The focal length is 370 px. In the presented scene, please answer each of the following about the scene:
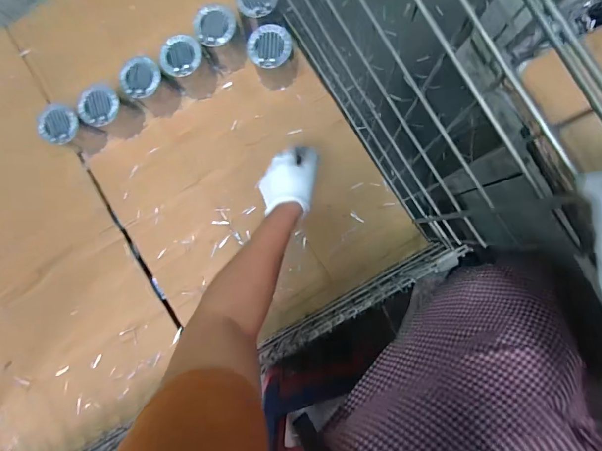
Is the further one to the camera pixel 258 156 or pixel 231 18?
pixel 258 156

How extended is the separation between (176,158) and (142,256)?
24.2 centimetres

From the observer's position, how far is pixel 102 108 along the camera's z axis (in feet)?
2.504

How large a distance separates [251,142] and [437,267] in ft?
1.623

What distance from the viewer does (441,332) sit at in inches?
21.48

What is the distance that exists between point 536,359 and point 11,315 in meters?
1.092

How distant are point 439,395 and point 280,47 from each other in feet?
2.142

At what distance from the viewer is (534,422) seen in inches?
16.30

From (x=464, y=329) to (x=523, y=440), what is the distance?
0.146 meters

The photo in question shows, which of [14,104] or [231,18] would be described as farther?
[14,104]

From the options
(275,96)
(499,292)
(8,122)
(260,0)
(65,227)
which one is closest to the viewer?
(499,292)

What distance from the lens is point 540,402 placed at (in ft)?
1.371

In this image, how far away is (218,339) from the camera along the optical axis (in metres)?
0.358

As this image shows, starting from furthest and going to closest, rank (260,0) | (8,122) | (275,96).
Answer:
(8,122) > (275,96) > (260,0)

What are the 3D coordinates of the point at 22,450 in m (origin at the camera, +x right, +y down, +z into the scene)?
(-0.662, 0.536, 0.872)

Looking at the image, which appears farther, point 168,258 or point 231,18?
point 168,258

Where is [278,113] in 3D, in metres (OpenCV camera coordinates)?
(-0.051, -0.256, 0.838)

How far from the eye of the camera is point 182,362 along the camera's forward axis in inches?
12.91

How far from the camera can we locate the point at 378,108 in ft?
3.360

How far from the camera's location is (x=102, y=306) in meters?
0.869

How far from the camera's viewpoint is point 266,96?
83.3 cm

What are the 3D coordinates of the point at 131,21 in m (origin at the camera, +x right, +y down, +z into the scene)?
(-0.423, -0.512, 0.918)

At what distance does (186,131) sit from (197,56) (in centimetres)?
17.8
